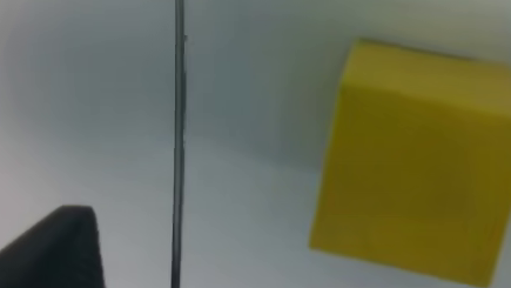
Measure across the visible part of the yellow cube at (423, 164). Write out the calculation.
Actual span ≈ 5.3 cm
Edges: (400, 266), (448, 57)
Span in the image = √((448 − 400)² + (266 − 57)²) = 214 px
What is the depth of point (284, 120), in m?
0.191
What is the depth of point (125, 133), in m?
0.199
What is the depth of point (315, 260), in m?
0.201
